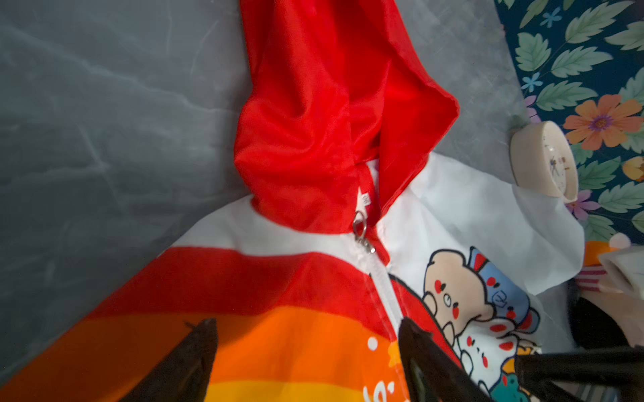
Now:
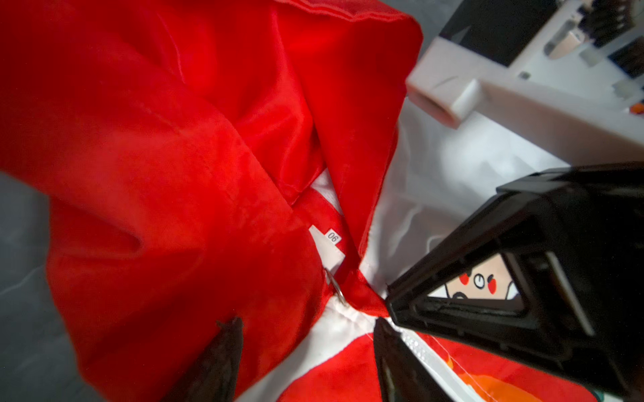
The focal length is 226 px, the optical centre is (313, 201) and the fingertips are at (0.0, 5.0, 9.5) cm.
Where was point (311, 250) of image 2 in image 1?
[354, 193]
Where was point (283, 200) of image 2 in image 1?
[352, 157]
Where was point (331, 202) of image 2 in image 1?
[373, 178]
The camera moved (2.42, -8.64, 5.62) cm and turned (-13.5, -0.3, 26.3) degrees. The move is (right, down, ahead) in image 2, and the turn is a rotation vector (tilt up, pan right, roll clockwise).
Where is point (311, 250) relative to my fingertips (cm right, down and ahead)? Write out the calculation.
Match in image 1: (354, 193)
Lens distortion: small
Corrected for the turn = (354, 193) rotated by (13.5, 0.3, -26.3) degrees = (337, 121)
Parallax in y = 121 - 250 = -129 px
Pixels from centre = 121 - 201 = -80 px
Depth = (focal length * move down - pixels from centre * move ahead) / parallax = (226 * (-8.64) - (-80) * 5.62) / (-129) = (-1952.64 - (-449.6)) / (-129) = -1503.04 / (-129) = 11.7 cm
Right of the camera = (x - centre x) * depth / focal length = (311 - 313) * 11.7 / 226 = -0.1 cm
Down from the camera = (y - centre y) * depth / focal length = (250 - 201) * 11.7 / 226 = 2.5 cm
From the fingertips = (right, down, depth) - fingertips = (-0.1, 2.5, 11.7) - (0.0, 5.0, 9.5) = (-0.1, -2.5, 2.2) cm
Would closing now pinch that exact spot? no
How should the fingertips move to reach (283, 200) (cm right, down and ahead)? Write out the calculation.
Match in image 1: (352, 157)
Lens distortion: small
Corrected for the turn = (352, 157) rotated by (13.5, 0.3, -26.3) degrees = (318, 85)
Parallax in y = 85 - 200 = -115 px
Pixels from centre = 85 - 201 = -116 px
Depth = (focal length * move down - pixels from centre * move ahead) / parallax = (226 * (-8.64) - (-116) * 5.62) / (-115) = (-1952.64 - (-651.92)) / (-115) = -1300.72 / (-115) = 11.3 cm
Right of the camera = (x - centre x) * depth / focal length = (283 - 313) * 11.3 / 226 = -1.5 cm
Down from the camera = (y - centre y) * depth / focal length = (200 - 201) * 11.3 / 226 = -0.1 cm
From the fingertips = (right, down, depth) - fingertips = (-1.5, -0.1, 11.3) - (0.0, 5.0, 9.5) = (-1.5, -5.1, 1.8) cm
Would closing now pinch that exact spot? no
